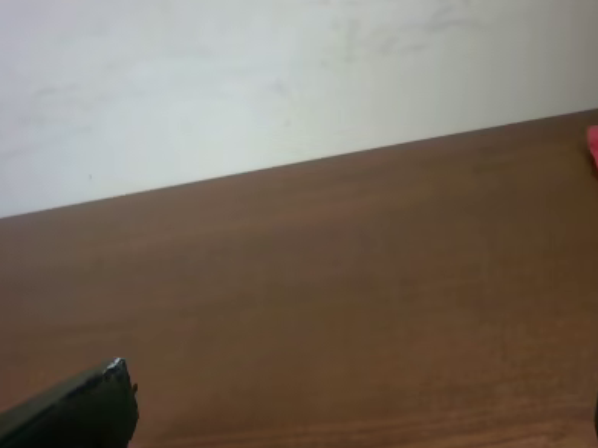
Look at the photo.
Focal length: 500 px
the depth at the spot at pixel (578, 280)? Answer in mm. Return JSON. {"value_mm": 334}
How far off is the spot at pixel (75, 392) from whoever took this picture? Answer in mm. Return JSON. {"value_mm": 83}
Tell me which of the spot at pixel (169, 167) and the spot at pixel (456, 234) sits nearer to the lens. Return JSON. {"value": "spot at pixel (456, 234)"}
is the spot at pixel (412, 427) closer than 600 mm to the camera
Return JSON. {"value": true}
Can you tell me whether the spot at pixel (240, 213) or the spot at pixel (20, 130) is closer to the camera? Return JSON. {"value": "spot at pixel (240, 213)"}
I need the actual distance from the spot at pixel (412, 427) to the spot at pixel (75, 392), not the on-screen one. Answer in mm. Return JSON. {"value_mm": 234}
